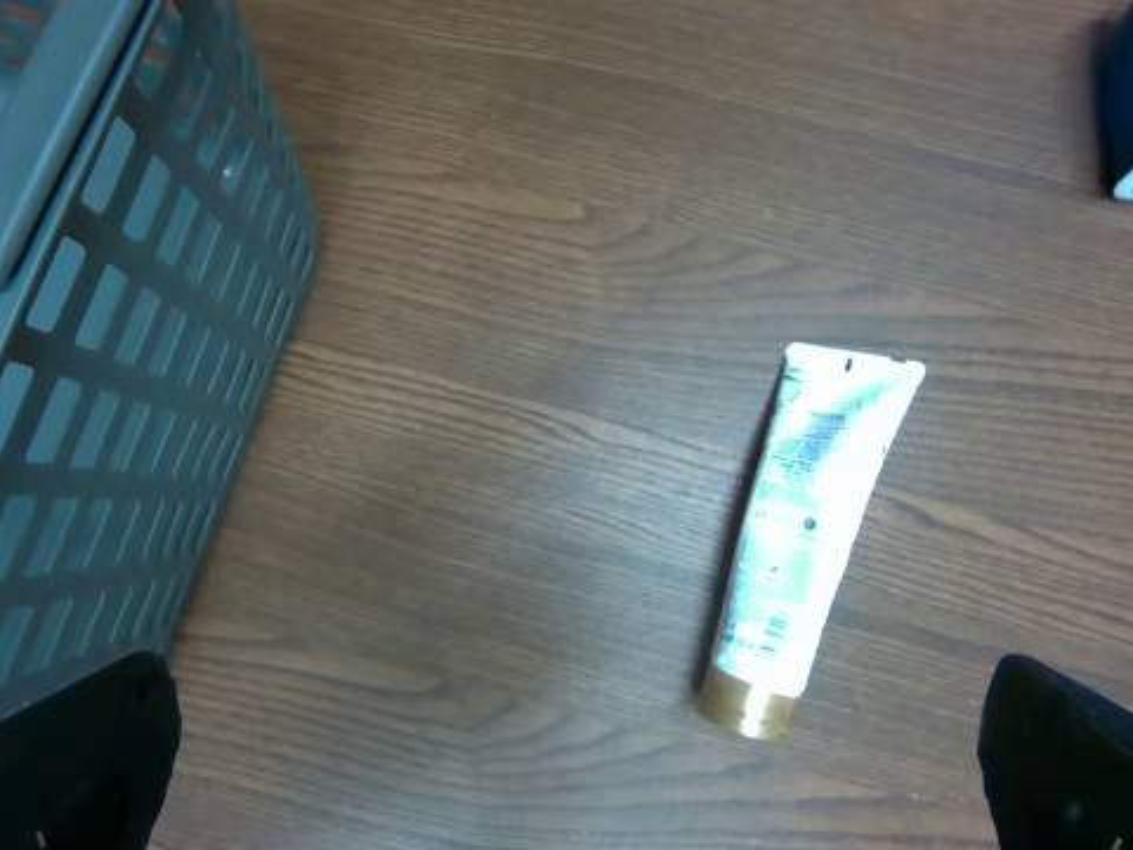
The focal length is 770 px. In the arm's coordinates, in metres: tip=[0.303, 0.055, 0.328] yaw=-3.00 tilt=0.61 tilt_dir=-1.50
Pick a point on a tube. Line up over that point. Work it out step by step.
Tube: pixel (846, 390)
Where the gripper would land: (539, 580)
Gap right in the picture ≈ 0.167 m
Gap up in the picture ≈ 0.104 m
Picture right, in the arm's axes = (cos(yaw), sin(yaw)) = (cos(-3.00), sin(-3.00)) = (-0.990, -0.141)
Picture up, in the arm's axes = (-sin(yaw), cos(yaw)) = (0.141, -0.990)
Move = gap right * picture right + gap up * picture up = 0.167 * (-0.990, -0.141) + 0.104 * (0.141, -0.990) = (-0.151, -0.127) m
New position = tip + move = (0.303, 0.055) + (-0.151, -0.127) = (0.152, -0.072) m
Length of the move = sqrt((-0.151)^2 + (-0.127)^2) = 0.197 m
Lined up to begin with (within 0.02 m)? 0.197 >= 0.02, so no
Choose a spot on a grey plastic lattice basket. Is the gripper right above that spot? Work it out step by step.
Grey plastic lattice basket: pixel (64, 208)
Where the gripper would land: (539, 580)
Gap right in the picture ≈ -0.121 m
Gap up in the picture ≈ 0.100 m
Picture right, in the arm's axes = (cos(yaw), sin(yaw)) = (cos(-3.00), sin(-3.00)) = (-0.990, -0.141)
Picture up, in the arm's axes = (-sin(yaw), cos(yaw)) = (0.141, -0.990)
Move = gap right * picture right + gap up * picture up = -0.121 * (-0.990, -0.141) + 0.100 * (0.141, -0.990) = (0.134, -0.082) m
New position = tip + move = (0.303, 0.055) + (0.134, -0.082) = (0.437, -0.027) m
Length of the move = sqrt(0.134^2 + (-0.082)^2) = 0.157 m
Lined up (within 0.02 m)? 0.157 >= 0.02, so no
